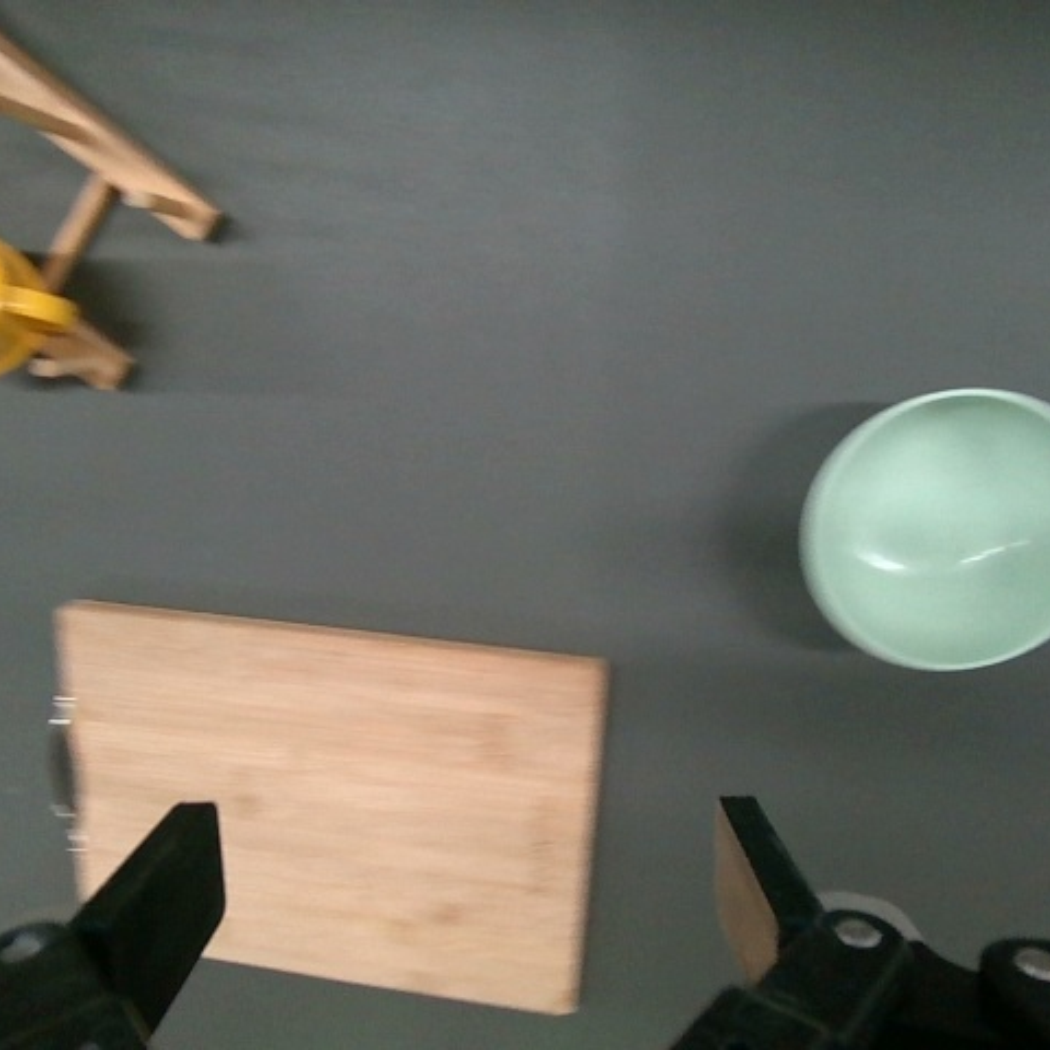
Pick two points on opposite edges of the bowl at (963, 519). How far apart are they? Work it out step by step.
Real size ≈ 13.2 cm
Opposite edges: (960, 390), (960, 668)
Size in the image = 668 - 390 = 278 px
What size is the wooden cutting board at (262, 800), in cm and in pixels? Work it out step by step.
Real size ≈ 33.1 cm
Opposite edges: (76, 779), (591, 837)
Size in the image = √((591 - 76)² + (837 - 779)²) = 518 px
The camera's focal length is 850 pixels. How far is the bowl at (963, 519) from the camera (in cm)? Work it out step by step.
Distance from the camera = focal length · real size / size in the image = 850 · 13.2 / 278 = 40.4 cm
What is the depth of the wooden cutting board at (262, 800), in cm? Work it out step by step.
Distance from the camera = focal length · real size / size in the image = 850 · 33.1 / 518 = 54.3 cm
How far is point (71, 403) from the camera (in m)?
0.494
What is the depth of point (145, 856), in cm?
12.8
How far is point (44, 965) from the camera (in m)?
0.101
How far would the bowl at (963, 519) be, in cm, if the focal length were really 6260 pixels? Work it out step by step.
Distance from the camera = focal length · real size / size in the image = 6260 · 13.2 / 278 = 297.2 cm
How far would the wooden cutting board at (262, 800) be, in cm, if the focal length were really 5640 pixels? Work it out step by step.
Distance from the camera = focal length · real size / size in the image = 5640 · 33.1 / 518 = 360.4 cm
